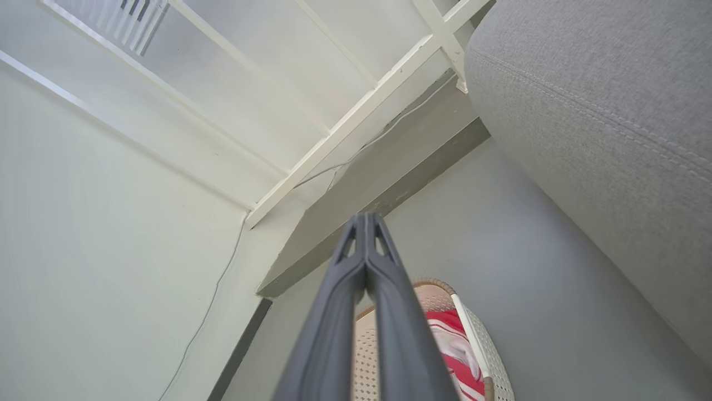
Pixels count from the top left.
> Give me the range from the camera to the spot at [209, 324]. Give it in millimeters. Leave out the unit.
944
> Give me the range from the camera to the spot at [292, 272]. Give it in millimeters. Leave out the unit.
979
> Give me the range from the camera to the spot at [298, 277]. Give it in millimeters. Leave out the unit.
995
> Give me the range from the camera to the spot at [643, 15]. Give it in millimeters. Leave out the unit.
186
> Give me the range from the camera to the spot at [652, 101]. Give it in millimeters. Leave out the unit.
167
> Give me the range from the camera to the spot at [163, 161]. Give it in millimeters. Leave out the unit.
844
